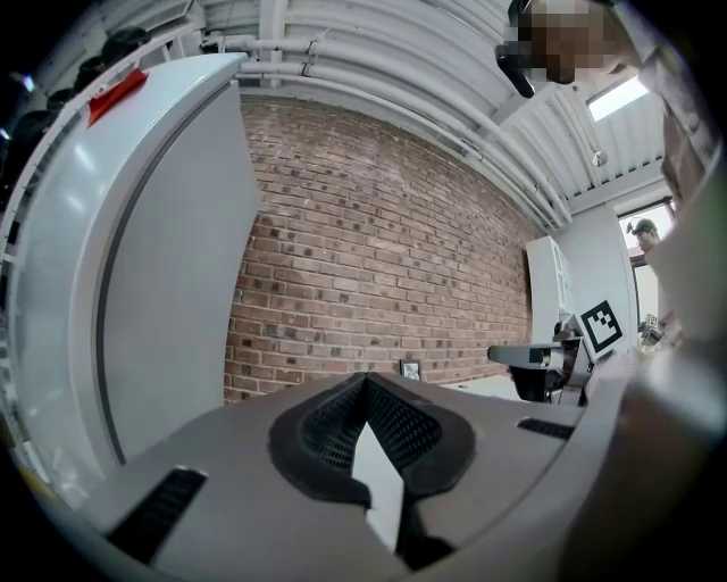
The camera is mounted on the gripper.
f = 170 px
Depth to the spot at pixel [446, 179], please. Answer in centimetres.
110.3 centimetres.
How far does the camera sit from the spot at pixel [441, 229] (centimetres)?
99.3 centimetres.
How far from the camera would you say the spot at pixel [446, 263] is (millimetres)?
968 millimetres.
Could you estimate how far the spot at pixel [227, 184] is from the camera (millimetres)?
346 millimetres.
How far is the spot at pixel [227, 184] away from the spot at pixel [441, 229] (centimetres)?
107.4 centimetres.
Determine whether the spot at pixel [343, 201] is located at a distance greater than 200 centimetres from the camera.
No.
